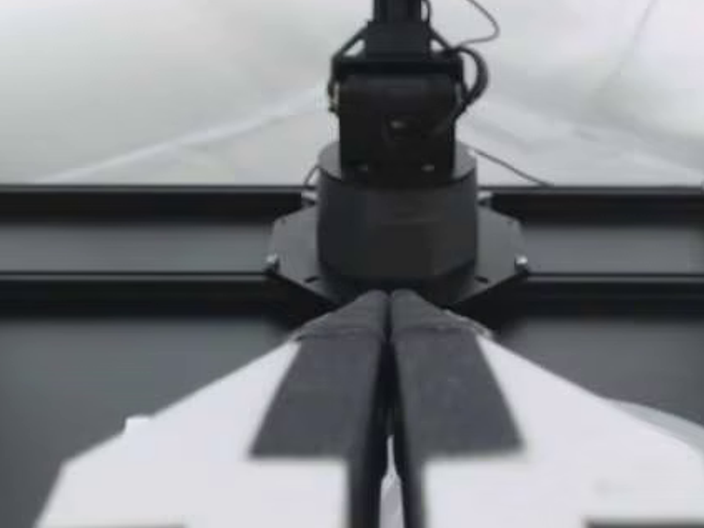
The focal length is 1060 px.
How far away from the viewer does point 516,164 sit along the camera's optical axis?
1074 mm

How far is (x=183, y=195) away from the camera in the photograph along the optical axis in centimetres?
97.2

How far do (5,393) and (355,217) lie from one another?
0.27 m

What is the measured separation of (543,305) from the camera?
804 millimetres

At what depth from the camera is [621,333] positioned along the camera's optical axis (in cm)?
76.4

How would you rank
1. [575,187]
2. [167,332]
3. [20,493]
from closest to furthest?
1. [20,493]
2. [167,332]
3. [575,187]

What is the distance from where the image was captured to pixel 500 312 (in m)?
0.80

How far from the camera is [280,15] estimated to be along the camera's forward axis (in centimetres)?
108.7

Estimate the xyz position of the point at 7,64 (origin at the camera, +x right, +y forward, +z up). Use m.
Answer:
(-0.326, 1.022, 0.189)

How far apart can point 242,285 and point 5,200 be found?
0.952 feet

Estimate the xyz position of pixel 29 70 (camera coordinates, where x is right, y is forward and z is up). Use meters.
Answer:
(-0.308, 1.032, 0.185)

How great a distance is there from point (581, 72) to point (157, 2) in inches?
16.90

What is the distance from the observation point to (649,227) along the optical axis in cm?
92.6

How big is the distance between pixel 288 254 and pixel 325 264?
3.5 cm

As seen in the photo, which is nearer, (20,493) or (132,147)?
(20,493)

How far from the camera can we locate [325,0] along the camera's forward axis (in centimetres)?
109.0

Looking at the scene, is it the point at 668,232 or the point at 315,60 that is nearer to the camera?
the point at 668,232

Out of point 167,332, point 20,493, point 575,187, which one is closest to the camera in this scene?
point 20,493

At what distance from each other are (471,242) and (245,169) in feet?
1.24

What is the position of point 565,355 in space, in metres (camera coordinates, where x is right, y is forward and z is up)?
(0.150, 0.741, -0.064)

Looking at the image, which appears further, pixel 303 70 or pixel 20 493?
pixel 303 70

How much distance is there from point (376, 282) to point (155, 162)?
15.70 inches

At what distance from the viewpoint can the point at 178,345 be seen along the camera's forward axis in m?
0.77
